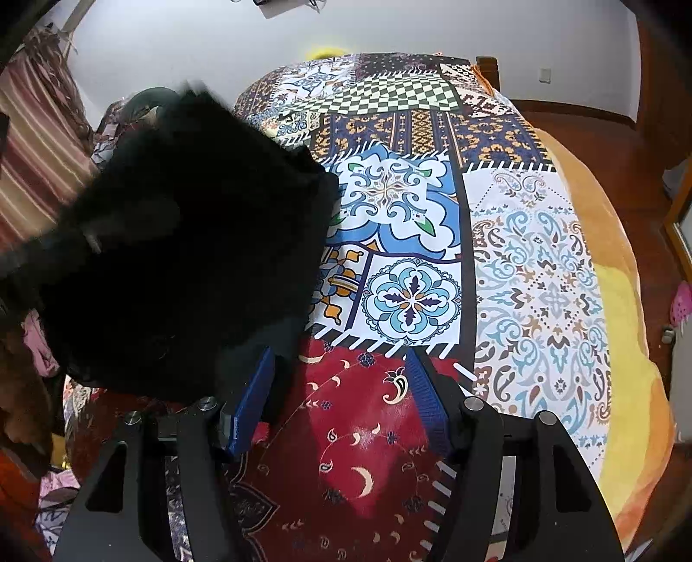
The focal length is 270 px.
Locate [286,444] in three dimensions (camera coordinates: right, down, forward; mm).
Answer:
(-24, 72, 106)

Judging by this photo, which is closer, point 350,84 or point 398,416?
point 398,416

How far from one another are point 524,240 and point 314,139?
11.09 inches

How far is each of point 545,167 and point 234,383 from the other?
28.4 cm

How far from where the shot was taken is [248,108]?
1.794 feet

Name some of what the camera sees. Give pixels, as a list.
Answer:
- striped curtain (34, 143)
- wooden floor (605, 143)

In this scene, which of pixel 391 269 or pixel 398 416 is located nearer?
pixel 398 416

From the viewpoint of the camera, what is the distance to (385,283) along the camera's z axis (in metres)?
0.172

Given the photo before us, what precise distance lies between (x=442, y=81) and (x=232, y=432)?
502 mm

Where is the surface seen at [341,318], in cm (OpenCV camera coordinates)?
(0.2, 1.8, 15.8)

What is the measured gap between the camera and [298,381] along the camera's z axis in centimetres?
13.0

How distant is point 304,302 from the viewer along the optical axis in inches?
6.16

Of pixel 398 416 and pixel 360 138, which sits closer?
pixel 398 416

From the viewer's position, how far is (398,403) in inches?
4.74

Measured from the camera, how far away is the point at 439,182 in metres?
0.214

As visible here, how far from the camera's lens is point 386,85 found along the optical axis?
36.8 cm

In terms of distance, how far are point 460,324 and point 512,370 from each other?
0.041 m

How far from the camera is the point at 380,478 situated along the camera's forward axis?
0.097 metres
